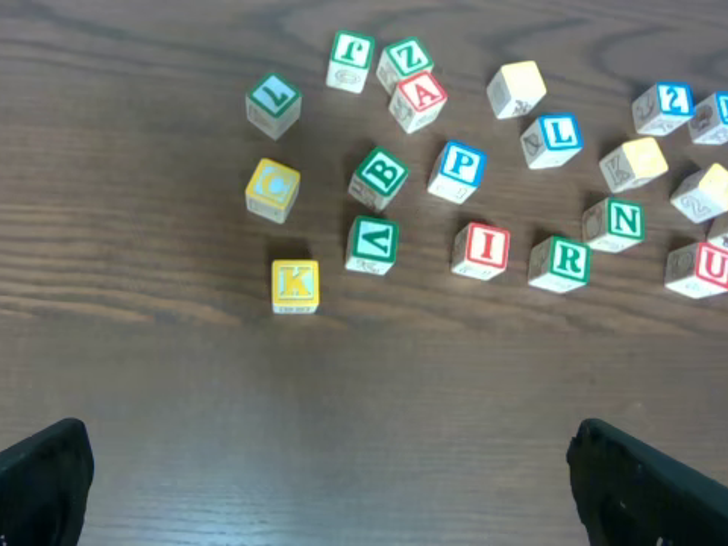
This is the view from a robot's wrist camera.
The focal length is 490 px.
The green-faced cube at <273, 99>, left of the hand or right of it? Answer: Left.
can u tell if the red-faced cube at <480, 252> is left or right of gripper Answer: Right.
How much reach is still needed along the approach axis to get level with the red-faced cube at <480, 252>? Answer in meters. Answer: 0.24 meters.
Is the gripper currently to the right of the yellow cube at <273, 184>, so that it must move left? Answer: Yep.
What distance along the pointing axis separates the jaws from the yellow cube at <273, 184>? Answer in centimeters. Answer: 26 centimeters.
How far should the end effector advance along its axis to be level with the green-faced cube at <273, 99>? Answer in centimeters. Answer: 30 centimeters.
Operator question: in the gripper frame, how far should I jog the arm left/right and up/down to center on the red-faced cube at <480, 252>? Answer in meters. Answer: Right 0.11 meters, down 0.06 meters.
